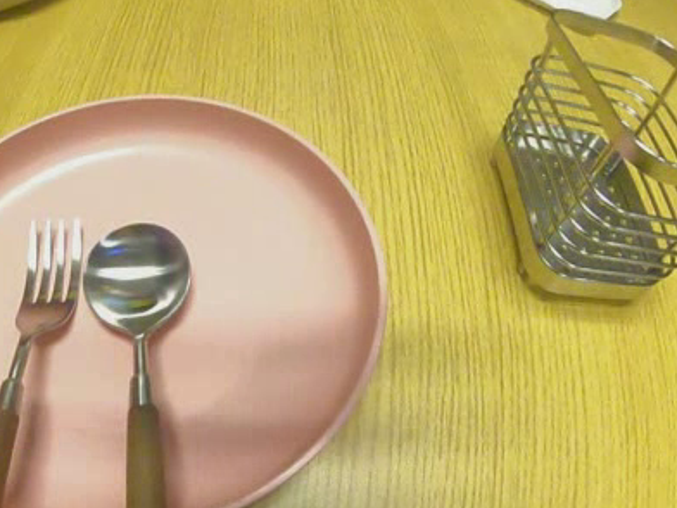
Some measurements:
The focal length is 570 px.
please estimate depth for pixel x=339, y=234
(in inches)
9.0
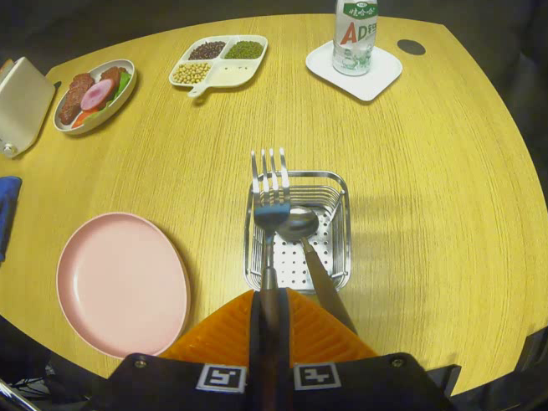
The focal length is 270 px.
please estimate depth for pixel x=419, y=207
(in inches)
10.9
